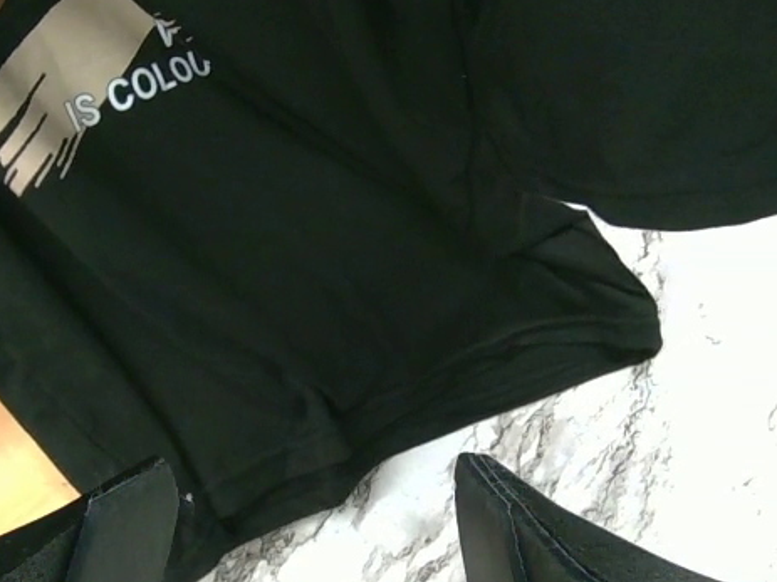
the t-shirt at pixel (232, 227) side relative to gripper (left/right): left
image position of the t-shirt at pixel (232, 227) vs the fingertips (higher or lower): higher
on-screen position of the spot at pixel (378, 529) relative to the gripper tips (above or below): below
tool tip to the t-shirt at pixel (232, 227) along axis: 19.2 cm
